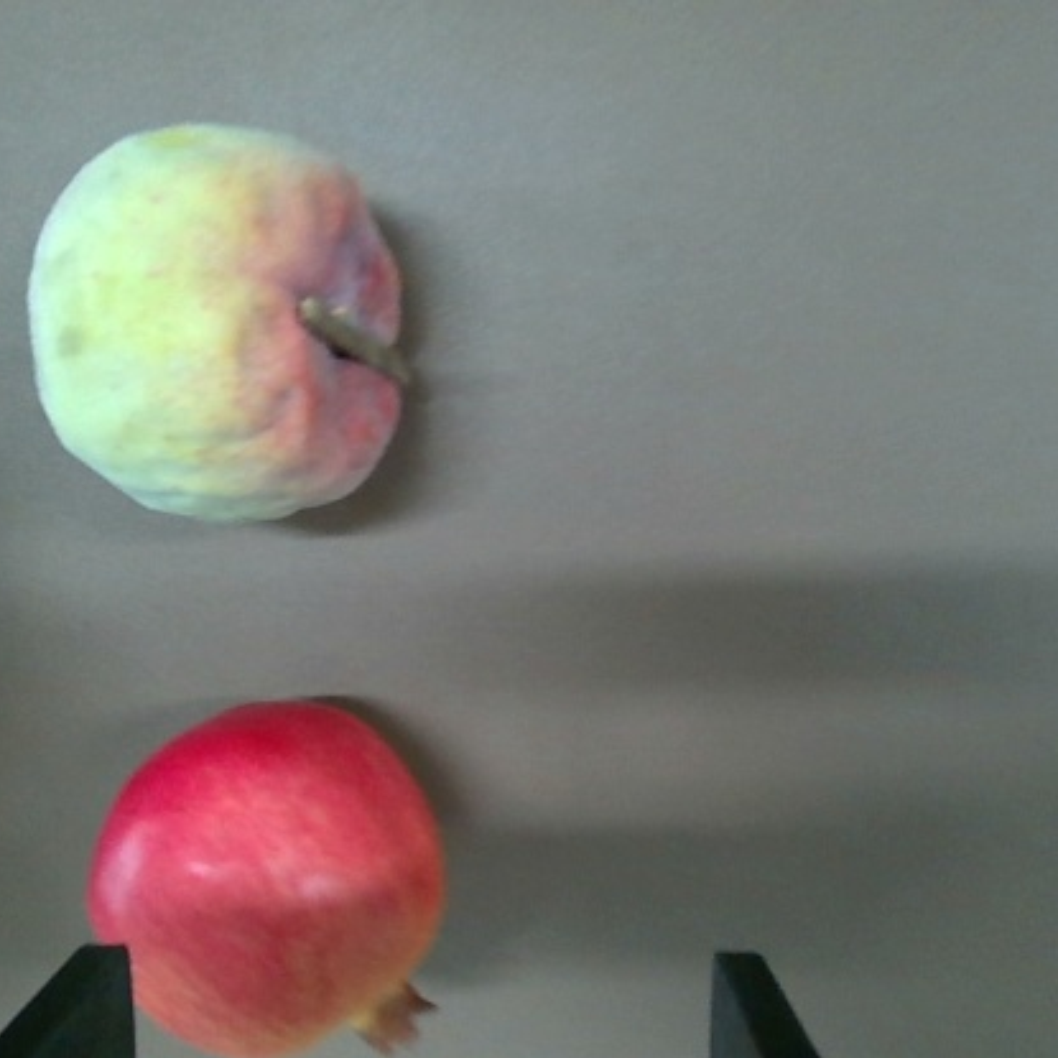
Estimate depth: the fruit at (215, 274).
17.5 centimetres.

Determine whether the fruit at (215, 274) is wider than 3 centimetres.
Yes.

